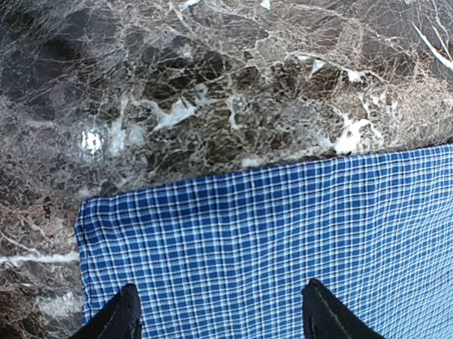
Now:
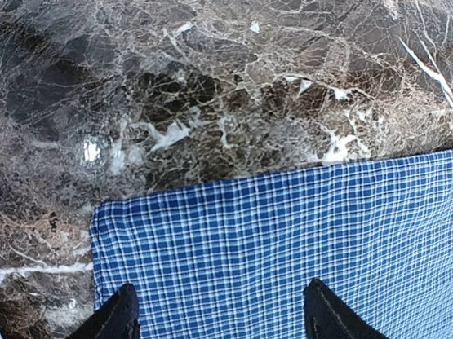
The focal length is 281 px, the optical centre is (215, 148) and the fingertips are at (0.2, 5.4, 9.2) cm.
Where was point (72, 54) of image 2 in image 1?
[71, 28]
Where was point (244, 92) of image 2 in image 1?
[254, 70]
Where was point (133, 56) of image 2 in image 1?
[136, 30]
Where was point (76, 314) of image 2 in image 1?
[71, 306]
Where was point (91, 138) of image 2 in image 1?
[90, 117]
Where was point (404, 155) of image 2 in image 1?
[414, 144]
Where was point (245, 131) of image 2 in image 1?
[255, 111]
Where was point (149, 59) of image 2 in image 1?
[154, 34]
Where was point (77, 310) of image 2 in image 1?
[72, 302]
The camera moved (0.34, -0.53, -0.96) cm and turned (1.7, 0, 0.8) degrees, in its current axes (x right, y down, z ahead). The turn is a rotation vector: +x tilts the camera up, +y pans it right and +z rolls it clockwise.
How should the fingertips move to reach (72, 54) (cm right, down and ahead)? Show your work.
In image 1: (71, 28)
Lens distortion: too large to triangulate
Depth by eye ≈ 12.8 cm
Right of the camera ≈ -7.5 cm
Down from the camera ≈ -4.9 cm
Offset = (right, down, depth) - fingertips = (-7.5, -4.9, 12.8) - (0.2, 5.4, 9.2) = (-7.7, -10.3, 3.6) cm
Would the fingertips close on that exact spot? no
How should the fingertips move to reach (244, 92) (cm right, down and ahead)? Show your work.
In image 1: (254, 70)
Lens distortion: too large to triangulate
Depth by eye ≈ 13.9 cm
Right of the camera = (x - centre x) · depth / focal length = (244 - 215) · 13.9 / 281 = 1.4 cm
Down from the camera = (y - centre y) · depth / focal length = (92 - 148) · 13.9 / 281 = -2.8 cm
Offset = (right, down, depth) - fingertips = (1.4, -2.8, 13.9) - (0.2, 5.4, 9.2) = (1.2, -8.2, 4.7) cm
Would the fingertips close on that exact spot? no
